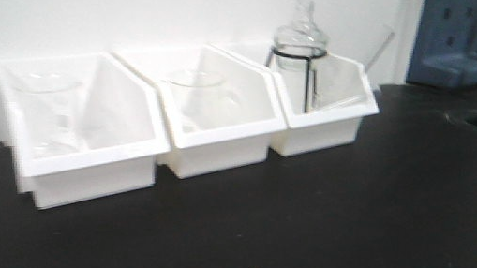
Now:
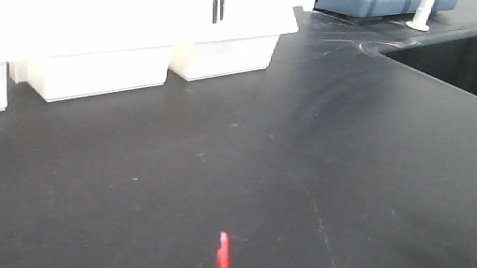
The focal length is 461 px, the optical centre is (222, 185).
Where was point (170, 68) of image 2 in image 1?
[270, 147]
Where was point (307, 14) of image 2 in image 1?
[399, 87]
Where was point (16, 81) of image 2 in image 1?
[158, 164]
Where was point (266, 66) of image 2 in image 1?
[353, 141]
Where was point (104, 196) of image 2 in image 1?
[217, 247]
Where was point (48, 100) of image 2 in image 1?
[180, 177]
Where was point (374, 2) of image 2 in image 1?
[463, 74]
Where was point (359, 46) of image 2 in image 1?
[446, 116]
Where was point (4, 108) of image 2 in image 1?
[151, 184]
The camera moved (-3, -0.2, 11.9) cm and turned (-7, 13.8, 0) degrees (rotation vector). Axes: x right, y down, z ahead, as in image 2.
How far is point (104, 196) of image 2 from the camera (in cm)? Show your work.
Match in image 1: (217, 247)
Lens distortion: small
With the camera's turn undone = (217, 247) rotated by (7, -13.8, 0) degrees = (104, 191)
Parallax in y = 191 - 196 = -5 px, too small to triangulate
Depth by eye ≈ 32.5 cm
